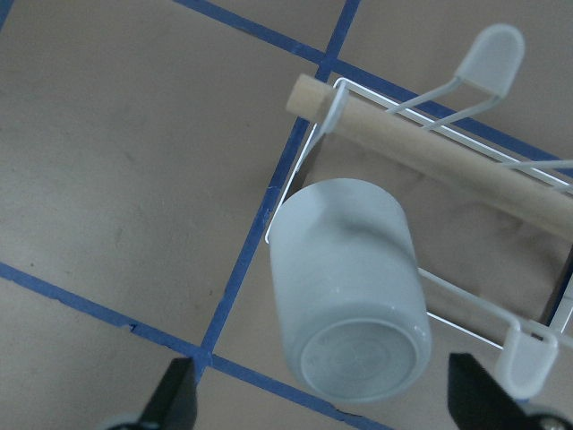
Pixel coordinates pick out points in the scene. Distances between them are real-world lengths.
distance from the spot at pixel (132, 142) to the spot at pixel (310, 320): 21.9 centimeters
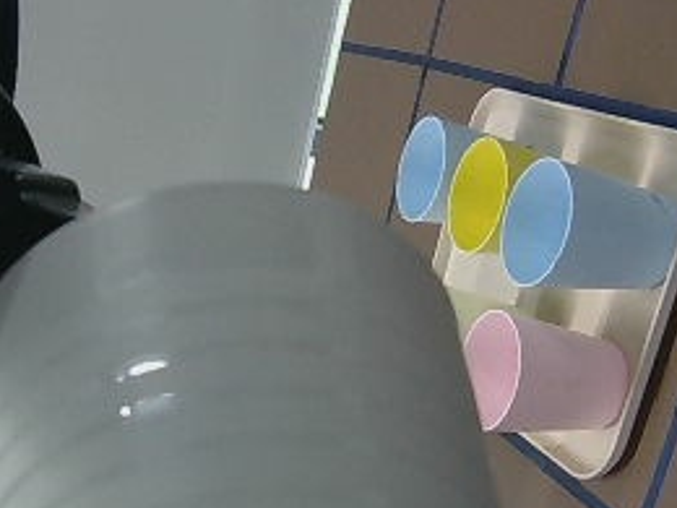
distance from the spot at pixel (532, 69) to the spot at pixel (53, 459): 86.3 centimeters
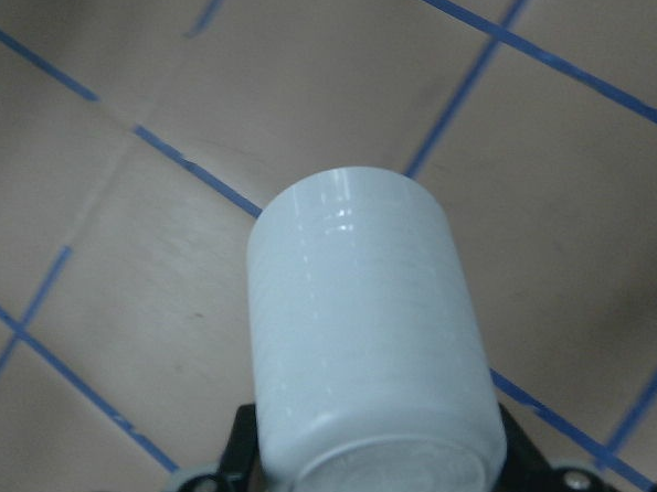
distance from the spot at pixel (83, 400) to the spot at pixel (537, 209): 47.3 centimeters
